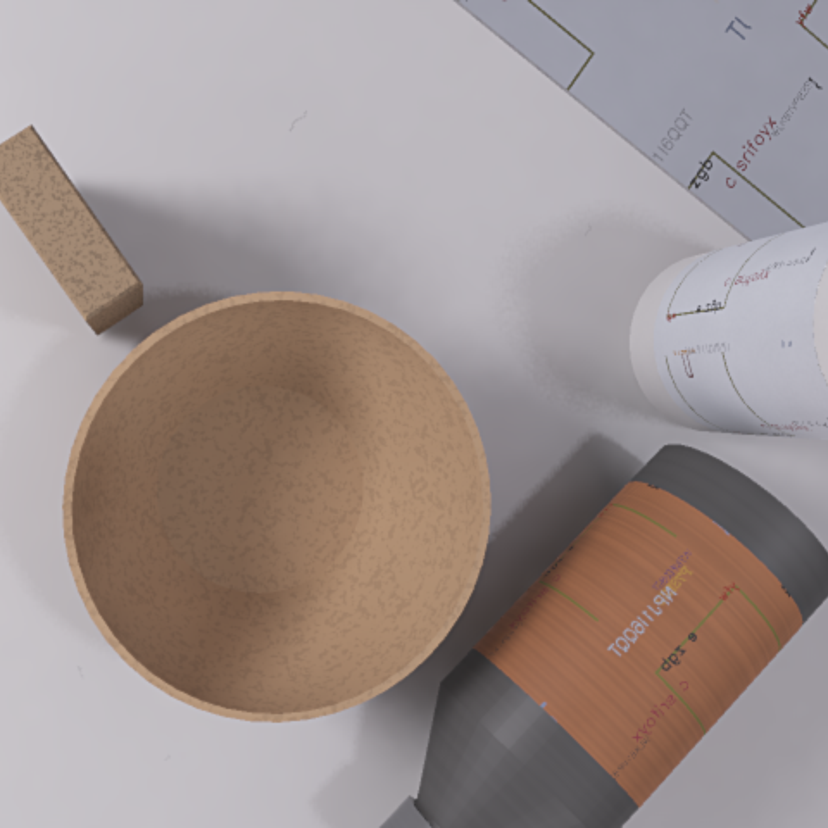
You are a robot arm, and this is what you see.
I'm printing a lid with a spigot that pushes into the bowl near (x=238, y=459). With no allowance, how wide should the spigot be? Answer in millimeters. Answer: roughly 99 mm
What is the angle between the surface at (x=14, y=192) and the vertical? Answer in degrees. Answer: roughly 90 degrees
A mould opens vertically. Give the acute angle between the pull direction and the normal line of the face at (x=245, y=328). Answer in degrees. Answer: roughly 68 degrees
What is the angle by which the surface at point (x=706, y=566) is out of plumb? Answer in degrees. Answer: roughly 64 degrees
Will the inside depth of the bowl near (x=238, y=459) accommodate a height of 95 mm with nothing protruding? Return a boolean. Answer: false
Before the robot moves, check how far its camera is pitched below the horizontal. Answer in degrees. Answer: roughly 75 degrees
